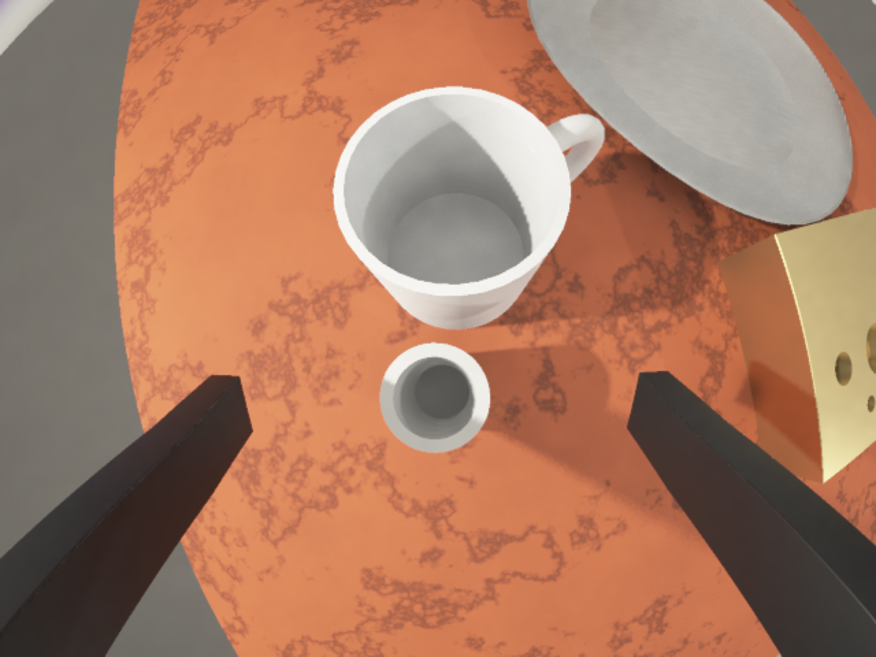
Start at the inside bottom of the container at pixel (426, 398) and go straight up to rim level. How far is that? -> Approx. 49 millimetres.
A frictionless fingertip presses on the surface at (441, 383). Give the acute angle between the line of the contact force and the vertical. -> Approx. 0 degrees.
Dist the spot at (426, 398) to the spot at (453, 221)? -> Approx. 82 millimetres.
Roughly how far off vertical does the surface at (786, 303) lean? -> Approx. 0 degrees.
